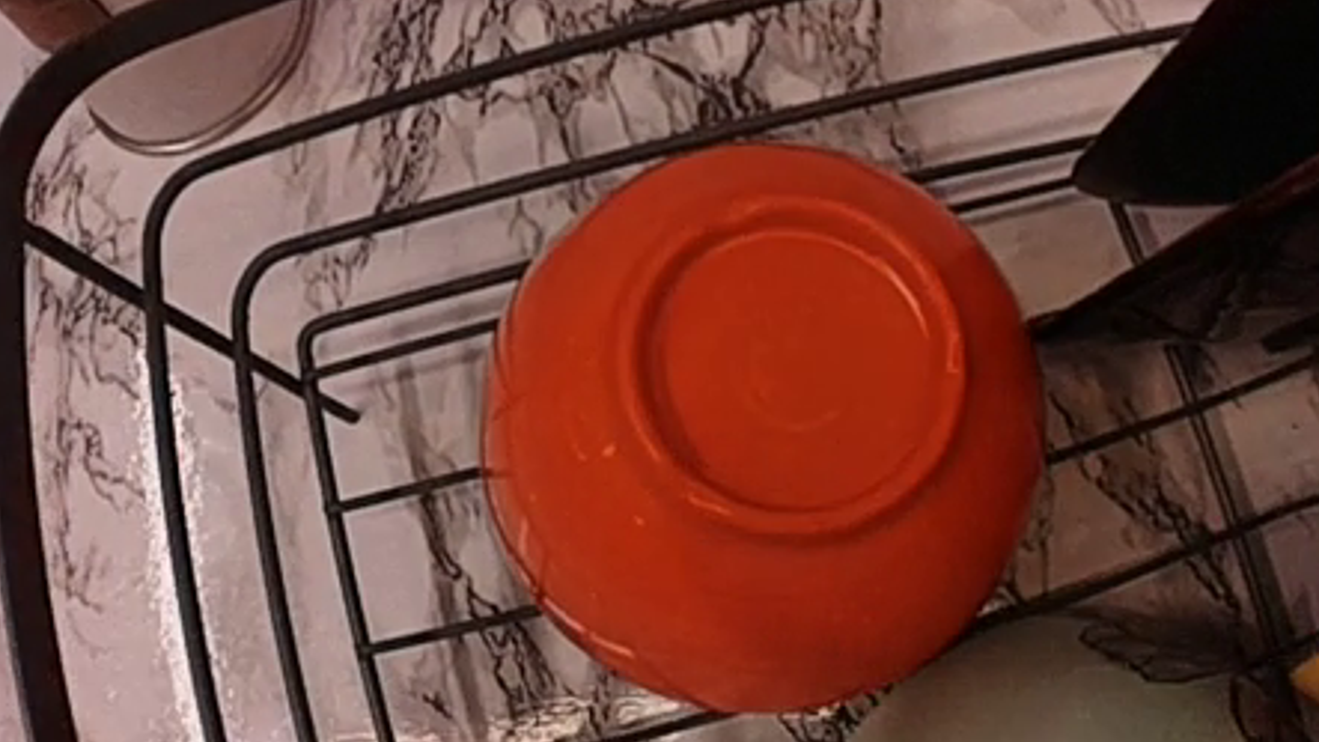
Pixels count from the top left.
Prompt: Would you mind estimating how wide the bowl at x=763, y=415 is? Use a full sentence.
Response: The physical width of the bowl at x=763, y=415 comes out to 9.9 cm.

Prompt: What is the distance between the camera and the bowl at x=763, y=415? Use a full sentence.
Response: Judging by eye, the bowl at x=763, y=415 is 15.9 cm from the camera.

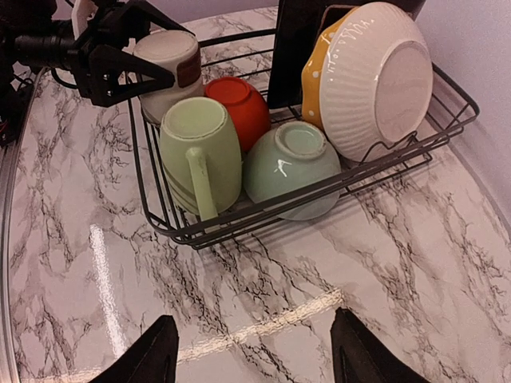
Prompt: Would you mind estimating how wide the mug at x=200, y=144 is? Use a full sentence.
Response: The physical width of the mug at x=200, y=144 comes out to 7.0 cm.

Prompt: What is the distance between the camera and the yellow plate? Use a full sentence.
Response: Judging by eye, the yellow plate is 26.2 cm from the camera.

